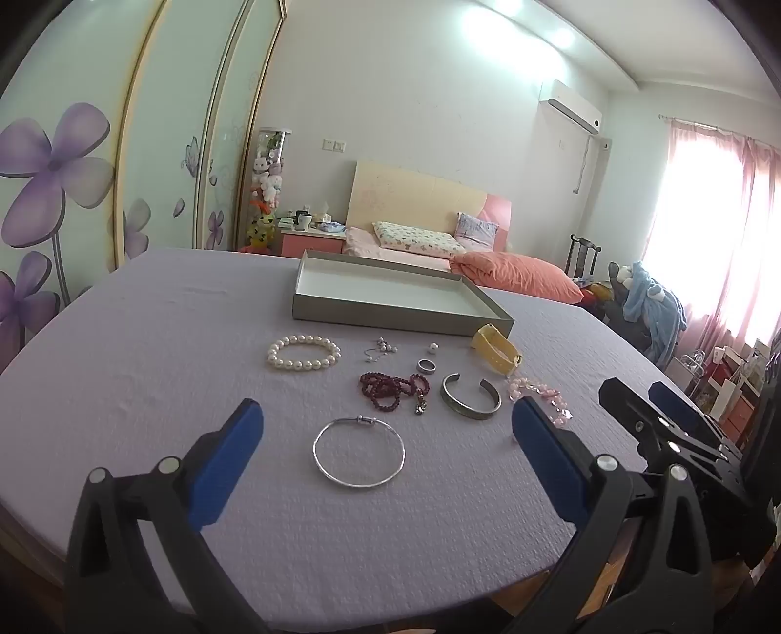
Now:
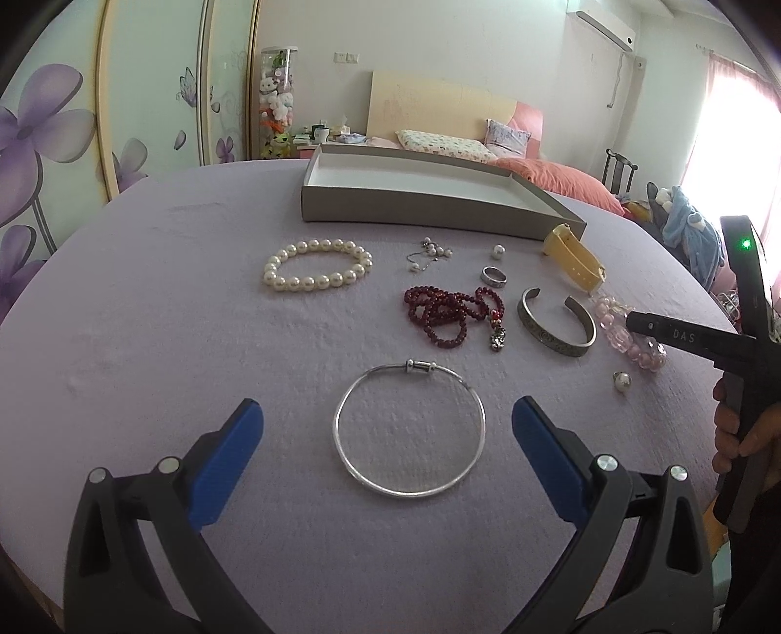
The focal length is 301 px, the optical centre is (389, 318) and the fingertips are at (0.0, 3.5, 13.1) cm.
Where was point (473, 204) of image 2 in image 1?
[420, 313]
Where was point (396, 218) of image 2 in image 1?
[360, 322]
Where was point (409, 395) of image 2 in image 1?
[358, 436]
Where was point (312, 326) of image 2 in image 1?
[299, 392]
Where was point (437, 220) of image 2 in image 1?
[391, 324]
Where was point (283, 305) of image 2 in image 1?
[280, 377]
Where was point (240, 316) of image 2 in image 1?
[251, 382]
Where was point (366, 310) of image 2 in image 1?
[334, 385]
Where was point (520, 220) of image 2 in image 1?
[457, 322]
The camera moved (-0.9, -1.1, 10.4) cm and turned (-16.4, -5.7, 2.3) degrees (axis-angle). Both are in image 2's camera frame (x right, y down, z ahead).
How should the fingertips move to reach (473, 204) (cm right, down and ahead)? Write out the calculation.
In image 1: (420, 313)
Lens distortion: too large to triangulate
Depth by eye ≈ 27.0 cm
Right of the camera ≈ 8.2 cm
Down from the camera ≈ -11.1 cm
Offset = (right, down, depth) - fingertips = (8.2, -11.1, 27.0) - (0.0, 3.5, 13.1) = (8.2, -14.6, 13.9) cm
Would the fingertips close on that exact spot? no
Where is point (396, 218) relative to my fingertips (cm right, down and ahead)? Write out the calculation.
In image 1: (360, 322)
Lens distortion: too large to triangulate
Depth by eye ≈ 27.3 cm
Right of the camera ≈ 0.7 cm
Down from the camera ≈ -9.5 cm
Offset = (right, down, depth) - fingertips = (0.7, -9.5, 27.3) - (0.0, 3.5, 13.1) = (0.7, -13.0, 14.2) cm
Would the fingertips close on that exact spot? no
